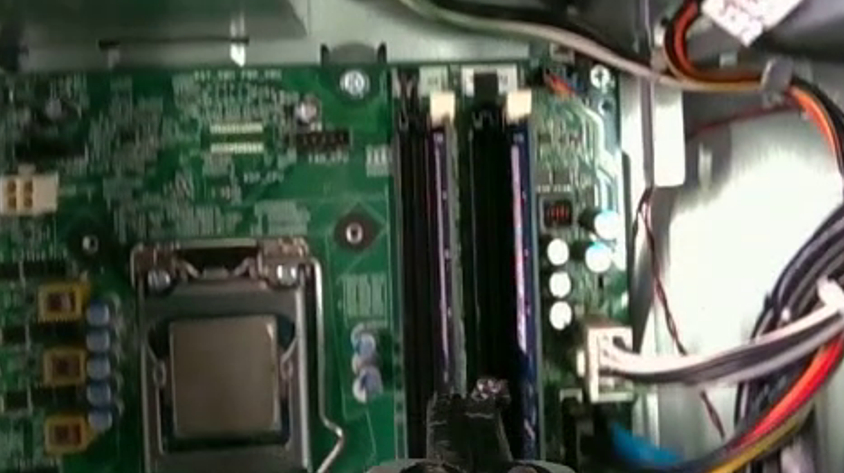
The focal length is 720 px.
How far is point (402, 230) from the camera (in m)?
0.206
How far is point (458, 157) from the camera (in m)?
0.204
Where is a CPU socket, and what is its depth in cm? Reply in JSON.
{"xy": [228, 333], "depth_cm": 19.9}
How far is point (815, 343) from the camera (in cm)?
16.2
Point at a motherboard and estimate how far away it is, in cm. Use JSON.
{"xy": [147, 295], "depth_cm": 20.2}
